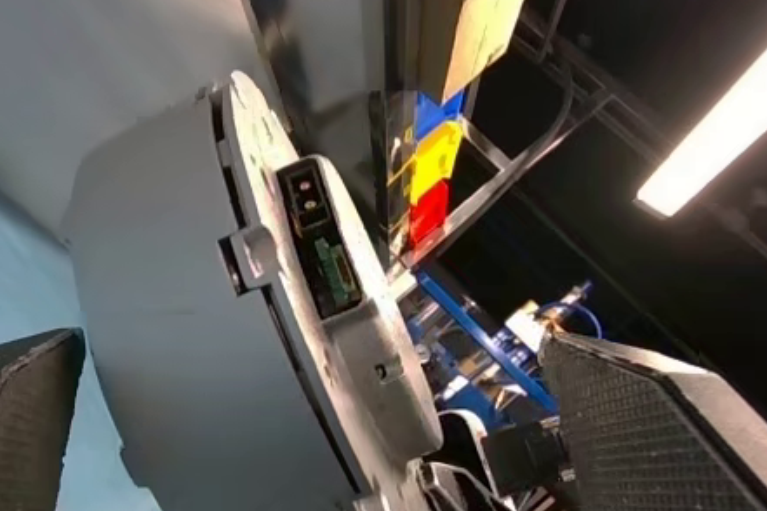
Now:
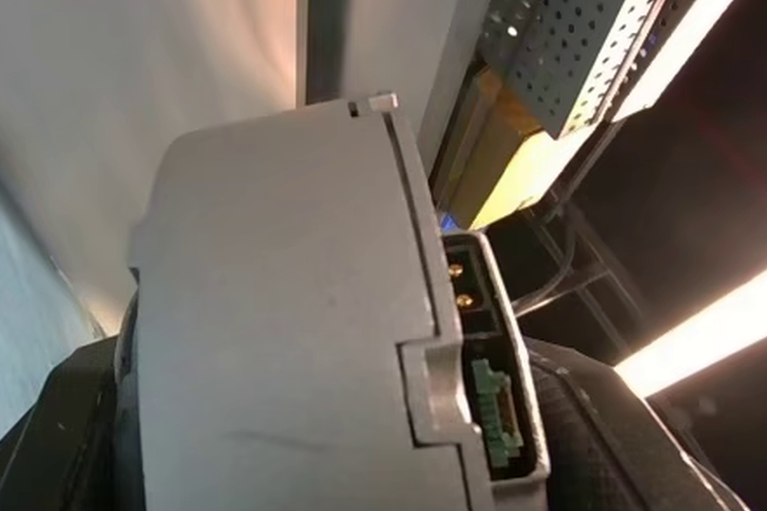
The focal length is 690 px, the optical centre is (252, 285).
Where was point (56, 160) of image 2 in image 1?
[35, 148]
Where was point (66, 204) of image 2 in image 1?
[59, 185]
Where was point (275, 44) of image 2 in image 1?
out of view
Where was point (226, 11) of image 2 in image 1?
out of view
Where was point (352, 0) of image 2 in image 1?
out of view
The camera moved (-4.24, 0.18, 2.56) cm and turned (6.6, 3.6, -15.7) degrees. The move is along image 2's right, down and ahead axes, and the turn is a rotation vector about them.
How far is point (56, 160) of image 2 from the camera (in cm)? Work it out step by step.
In image 1: (35, 148)
Lens distortion: small
With the camera's turn undone = (35, 148) rotated by (-6.6, -3.6, 15.7) degrees = (27, 167)
Parallax in x = 27 - 56 = -29 px
Pixels from centre = 27 - 252 = -225 px
Depth = (focal length × move right - pixels from centre × move ahead) / parallax = (690 × (-4.24) - (-225) × 2.56) / (-29) = (-2925.6 - (-576)) / (-29) = -2349.6 / (-29) = 81.0 cm
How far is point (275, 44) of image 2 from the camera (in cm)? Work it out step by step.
In image 1: out of view, so can't triangulate
Depth by eye ≈ 86.2 cm
